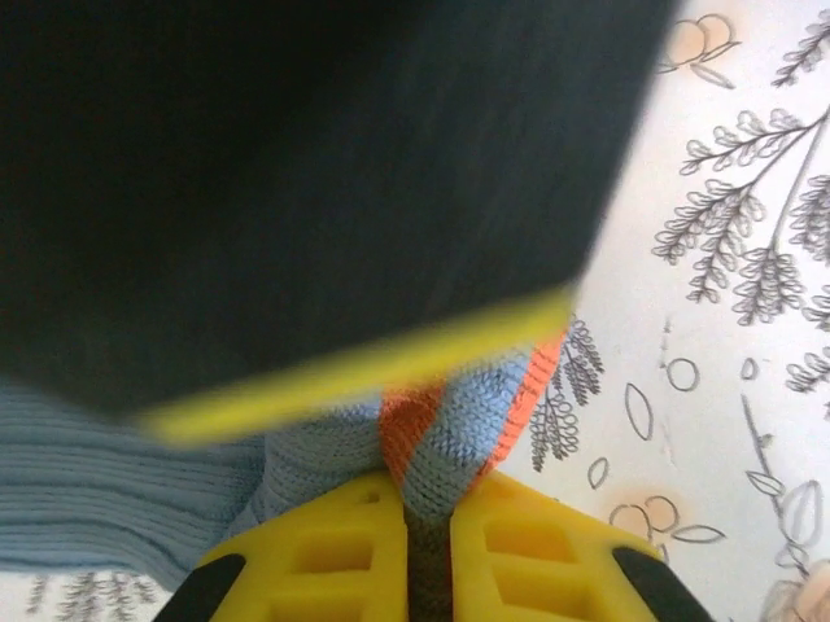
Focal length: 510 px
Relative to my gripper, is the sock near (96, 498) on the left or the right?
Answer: Left.
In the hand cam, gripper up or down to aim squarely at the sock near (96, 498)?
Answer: Down.
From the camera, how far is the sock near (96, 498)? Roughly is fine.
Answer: 0.13m.
